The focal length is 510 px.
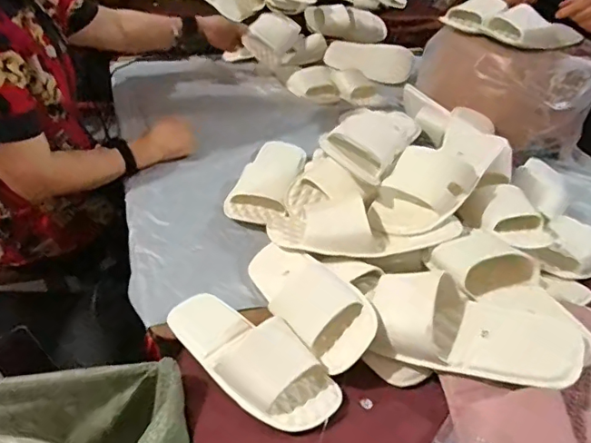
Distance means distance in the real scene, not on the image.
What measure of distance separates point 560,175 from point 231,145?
719mm

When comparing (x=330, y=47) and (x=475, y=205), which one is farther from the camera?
(x=330, y=47)

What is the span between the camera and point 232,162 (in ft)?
3.280

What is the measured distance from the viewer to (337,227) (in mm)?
754

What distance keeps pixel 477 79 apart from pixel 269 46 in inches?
22.20

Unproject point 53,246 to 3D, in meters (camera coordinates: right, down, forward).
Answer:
(-0.502, 0.052, 1.039)

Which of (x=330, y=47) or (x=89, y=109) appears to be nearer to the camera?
(x=330, y=47)

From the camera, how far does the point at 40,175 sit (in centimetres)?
84.1

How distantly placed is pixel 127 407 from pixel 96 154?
1.545 feet

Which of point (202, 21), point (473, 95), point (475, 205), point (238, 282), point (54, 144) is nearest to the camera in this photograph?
point (238, 282)

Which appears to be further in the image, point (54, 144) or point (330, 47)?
point (330, 47)

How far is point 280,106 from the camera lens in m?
1.253

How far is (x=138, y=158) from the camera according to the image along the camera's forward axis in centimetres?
95.4

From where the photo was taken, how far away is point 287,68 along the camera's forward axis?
4.889ft

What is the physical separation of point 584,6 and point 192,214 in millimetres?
836

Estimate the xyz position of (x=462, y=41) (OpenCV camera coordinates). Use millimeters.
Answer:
(371, -402, 1172)

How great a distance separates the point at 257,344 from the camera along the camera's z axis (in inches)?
23.58

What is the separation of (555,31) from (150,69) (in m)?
0.955

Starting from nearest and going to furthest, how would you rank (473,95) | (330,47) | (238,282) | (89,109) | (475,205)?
(238,282) < (475,205) < (473,95) < (330,47) < (89,109)

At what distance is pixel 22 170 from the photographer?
2.676 ft

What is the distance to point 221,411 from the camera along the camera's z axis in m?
0.567

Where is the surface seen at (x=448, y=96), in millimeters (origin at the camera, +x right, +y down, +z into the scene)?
(335, -274, 1151)
